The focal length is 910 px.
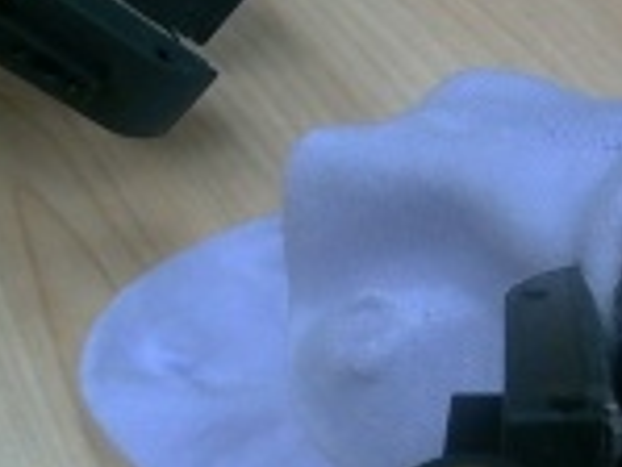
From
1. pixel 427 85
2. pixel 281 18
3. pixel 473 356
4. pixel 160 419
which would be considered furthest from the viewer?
pixel 281 18

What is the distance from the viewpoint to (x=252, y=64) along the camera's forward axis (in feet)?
0.808

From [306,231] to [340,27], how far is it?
0.123m

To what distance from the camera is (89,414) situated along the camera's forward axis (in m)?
0.183

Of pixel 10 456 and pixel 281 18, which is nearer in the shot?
pixel 10 456

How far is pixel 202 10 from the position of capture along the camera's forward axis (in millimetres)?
218

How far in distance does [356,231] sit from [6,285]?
107 millimetres

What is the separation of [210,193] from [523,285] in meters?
0.131

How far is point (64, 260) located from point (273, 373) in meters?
0.058

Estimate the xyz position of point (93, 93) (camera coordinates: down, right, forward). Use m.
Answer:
(-0.027, -0.041, 0.197)

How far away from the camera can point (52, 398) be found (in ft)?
0.643

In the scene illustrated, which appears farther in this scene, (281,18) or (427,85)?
(281,18)

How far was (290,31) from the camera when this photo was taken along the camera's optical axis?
0.828ft

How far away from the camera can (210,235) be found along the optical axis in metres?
0.211

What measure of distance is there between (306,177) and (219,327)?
0.232 feet

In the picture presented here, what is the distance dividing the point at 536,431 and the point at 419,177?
56 millimetres

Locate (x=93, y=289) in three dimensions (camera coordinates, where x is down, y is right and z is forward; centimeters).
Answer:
(1.3, -4.5, 21.1)

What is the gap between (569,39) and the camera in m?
0.240

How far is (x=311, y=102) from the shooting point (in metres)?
0.236

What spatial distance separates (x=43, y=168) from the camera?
0.763ft

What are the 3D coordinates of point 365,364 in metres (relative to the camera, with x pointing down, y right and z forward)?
(0.020, 0.008, 0.136)

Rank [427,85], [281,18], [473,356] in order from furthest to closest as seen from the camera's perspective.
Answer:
1. [281,18]
2. [427,85]
3. [473,356]

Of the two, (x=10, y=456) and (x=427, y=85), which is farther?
(x=427, y=85)
